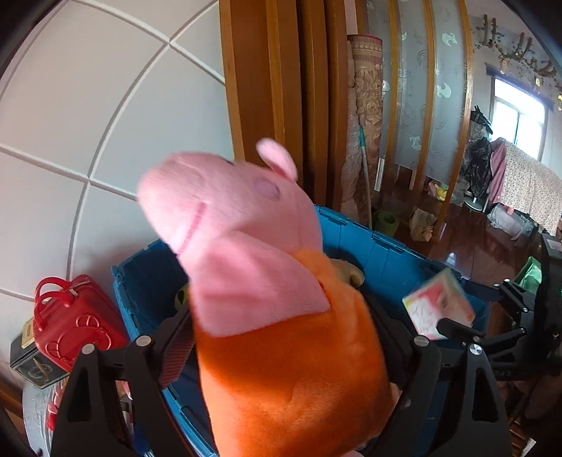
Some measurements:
Report the depth value at the surface at (228, 319). Answer: approx. 3.4 in
How far is the surface at (266, 350) located from the surface at (365, 81)? Answer: approx. 42.4 in
Need depth of the surface at (346, 282) from the camera. Answer: approx. 14.1 in
For this image, is the surface at (444, 121) less than 17 in away from the camera? Answer: nope
